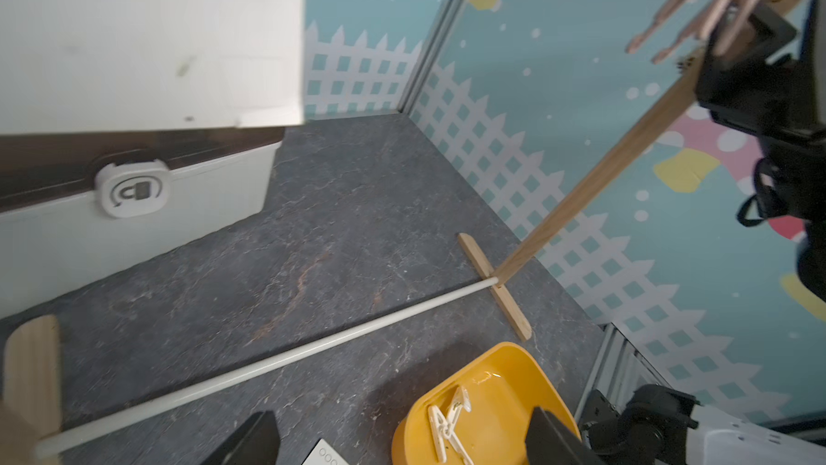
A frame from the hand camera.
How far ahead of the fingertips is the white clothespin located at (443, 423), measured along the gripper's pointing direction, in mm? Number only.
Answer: 190
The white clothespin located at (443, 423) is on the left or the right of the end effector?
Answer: right
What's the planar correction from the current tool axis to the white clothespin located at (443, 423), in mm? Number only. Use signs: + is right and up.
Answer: 54, -257
